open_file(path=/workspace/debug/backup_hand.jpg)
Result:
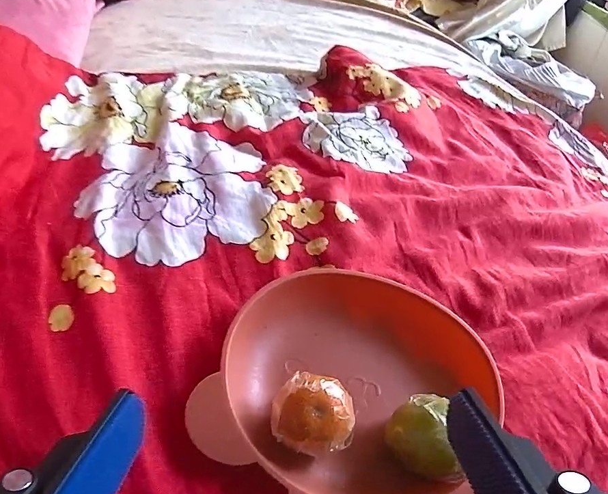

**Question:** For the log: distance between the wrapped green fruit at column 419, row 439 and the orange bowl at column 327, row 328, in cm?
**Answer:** 8.8 cm

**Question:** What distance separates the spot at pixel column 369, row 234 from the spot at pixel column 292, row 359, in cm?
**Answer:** 11.0 cm

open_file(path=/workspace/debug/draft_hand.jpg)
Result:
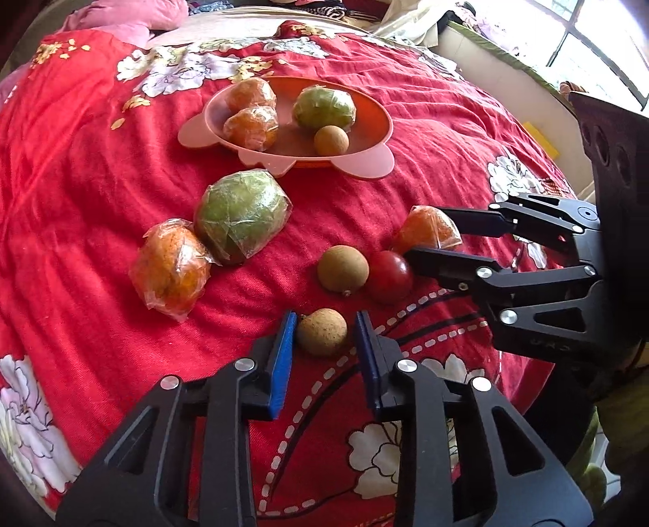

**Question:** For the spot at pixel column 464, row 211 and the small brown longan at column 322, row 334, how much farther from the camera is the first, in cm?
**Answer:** 3.5 cm

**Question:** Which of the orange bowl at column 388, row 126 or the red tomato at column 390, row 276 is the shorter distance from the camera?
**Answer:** The red tomato

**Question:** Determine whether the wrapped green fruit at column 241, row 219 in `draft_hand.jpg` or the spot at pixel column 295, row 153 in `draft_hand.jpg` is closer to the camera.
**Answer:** The wrapped green fruit at column 241, row 219 in `draft_hand.jpg`

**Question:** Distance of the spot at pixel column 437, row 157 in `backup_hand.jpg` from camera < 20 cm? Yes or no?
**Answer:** No

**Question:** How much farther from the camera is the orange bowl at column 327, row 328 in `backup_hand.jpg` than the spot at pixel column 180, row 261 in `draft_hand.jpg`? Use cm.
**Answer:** 15.0 cm

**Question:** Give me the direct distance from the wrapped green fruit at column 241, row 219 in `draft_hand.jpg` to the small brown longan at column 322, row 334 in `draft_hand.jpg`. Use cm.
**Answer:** 6.5 cm

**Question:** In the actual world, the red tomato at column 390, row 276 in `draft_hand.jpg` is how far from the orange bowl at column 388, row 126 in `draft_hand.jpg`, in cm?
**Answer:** 12.9 cm

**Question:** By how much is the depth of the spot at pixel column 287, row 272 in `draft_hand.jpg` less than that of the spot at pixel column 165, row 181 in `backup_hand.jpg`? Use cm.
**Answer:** 17.2 cm

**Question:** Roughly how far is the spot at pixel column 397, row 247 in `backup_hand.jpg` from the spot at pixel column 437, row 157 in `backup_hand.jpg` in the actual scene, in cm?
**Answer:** 15.7 cm

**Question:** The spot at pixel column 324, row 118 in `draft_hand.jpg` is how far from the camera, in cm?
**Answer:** 17.0 cm

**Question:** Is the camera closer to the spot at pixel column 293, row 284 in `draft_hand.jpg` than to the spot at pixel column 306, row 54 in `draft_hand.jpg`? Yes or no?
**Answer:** Yes

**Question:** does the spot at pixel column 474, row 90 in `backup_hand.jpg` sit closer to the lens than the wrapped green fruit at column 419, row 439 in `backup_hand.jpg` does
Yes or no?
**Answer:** No

